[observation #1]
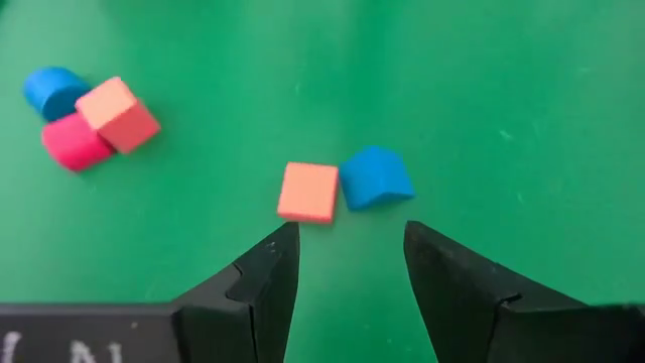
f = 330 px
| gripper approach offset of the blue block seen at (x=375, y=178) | 7.2 cm |
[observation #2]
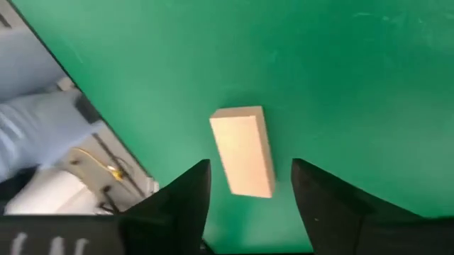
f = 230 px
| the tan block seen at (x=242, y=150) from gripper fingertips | 3.9 cm |
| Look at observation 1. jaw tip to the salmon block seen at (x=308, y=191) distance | 7.6 cm |
